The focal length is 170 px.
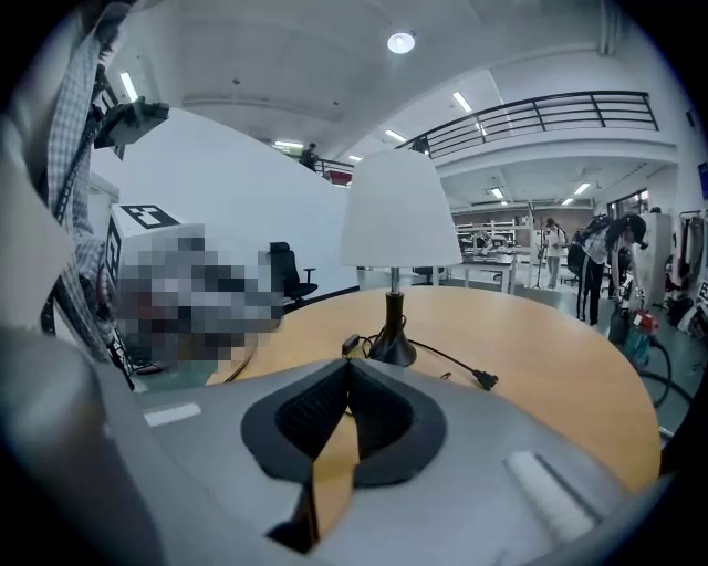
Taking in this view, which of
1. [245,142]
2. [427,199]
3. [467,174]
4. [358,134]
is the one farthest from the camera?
[358,134]

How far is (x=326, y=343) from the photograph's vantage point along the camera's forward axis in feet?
1.269

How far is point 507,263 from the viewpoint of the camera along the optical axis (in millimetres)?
1055

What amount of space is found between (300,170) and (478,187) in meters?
4.053

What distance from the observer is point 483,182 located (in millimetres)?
2902

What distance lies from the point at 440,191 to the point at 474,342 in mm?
315

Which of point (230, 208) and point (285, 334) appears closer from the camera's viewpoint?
point (285, 334)

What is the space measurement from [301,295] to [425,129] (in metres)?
6.576

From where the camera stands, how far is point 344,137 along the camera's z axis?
481.0cm

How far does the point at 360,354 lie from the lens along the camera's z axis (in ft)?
1.093

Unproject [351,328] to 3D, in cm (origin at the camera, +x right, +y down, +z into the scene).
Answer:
(-0.4, 14.1, 45.0)

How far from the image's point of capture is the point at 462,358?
0.265 metres

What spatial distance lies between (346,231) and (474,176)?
13.066ft

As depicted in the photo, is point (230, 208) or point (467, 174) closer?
point (230, 208)

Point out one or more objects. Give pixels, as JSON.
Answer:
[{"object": "black cord", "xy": [446, 356]}]

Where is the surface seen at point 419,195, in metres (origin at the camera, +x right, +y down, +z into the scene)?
(0.086, -0.106, 0.192)

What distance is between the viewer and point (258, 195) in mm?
2061

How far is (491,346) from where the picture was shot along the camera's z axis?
10.82 inches
